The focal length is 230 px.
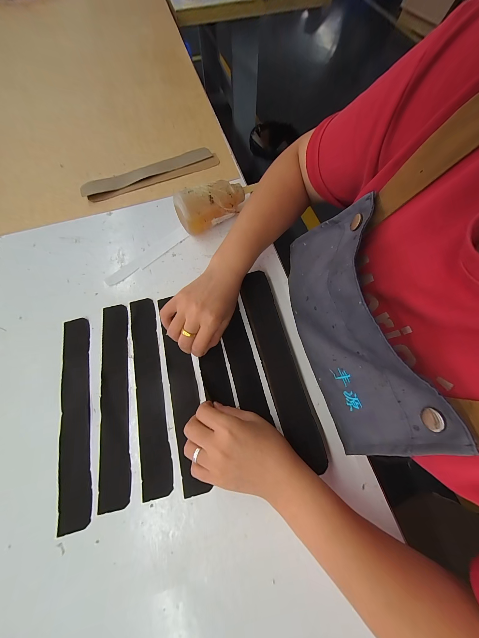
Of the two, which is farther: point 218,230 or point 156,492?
point 218,230

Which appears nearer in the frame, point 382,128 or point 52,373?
point 382,128

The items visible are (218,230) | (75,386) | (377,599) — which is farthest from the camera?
(218,230)

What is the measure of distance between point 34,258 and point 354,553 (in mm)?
558

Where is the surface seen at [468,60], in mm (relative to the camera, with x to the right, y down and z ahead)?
(144, -162, 143)

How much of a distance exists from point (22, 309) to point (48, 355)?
0.092 metres

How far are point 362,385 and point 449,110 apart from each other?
20.3 centimetres

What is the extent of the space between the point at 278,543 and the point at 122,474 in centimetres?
19.3

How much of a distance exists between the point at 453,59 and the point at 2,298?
56.7 cm

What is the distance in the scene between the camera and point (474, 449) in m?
0.129

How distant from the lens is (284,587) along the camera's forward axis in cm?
23.5

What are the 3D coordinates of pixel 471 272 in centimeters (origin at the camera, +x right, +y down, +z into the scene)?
(13.3, -2.7, 13.1)

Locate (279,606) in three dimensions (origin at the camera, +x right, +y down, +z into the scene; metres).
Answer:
(0.040, 0.290, 0.230)

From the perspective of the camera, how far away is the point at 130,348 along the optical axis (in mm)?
331

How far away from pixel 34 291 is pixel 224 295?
31.6cm

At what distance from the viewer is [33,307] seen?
0.351m

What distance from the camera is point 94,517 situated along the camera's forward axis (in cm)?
25.8

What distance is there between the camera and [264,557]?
0.805 ft

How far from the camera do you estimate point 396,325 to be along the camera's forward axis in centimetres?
18.3

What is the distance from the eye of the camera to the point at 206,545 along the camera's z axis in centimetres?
24.9

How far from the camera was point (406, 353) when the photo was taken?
17.3cm

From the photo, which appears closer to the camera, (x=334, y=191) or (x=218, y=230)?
(x=334, y=191)

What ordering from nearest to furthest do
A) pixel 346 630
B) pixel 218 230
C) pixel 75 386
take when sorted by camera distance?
1. pixel 346 630
2. pixel 75 386
3. pixel 218 230
